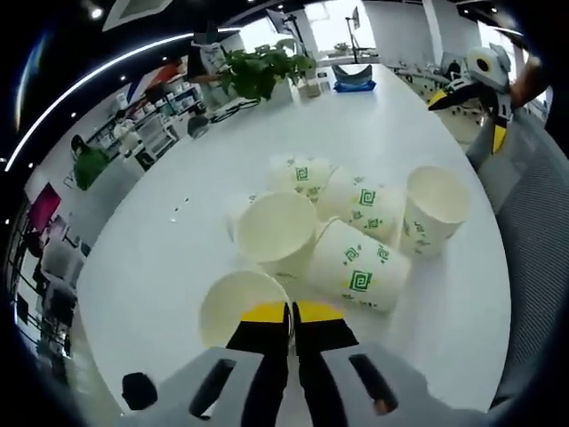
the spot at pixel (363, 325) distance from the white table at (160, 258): 356 mm
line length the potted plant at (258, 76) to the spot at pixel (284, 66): 116 mm
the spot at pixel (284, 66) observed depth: 560 mm
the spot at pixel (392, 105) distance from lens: 455 mm
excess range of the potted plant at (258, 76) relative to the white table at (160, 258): 248 mm
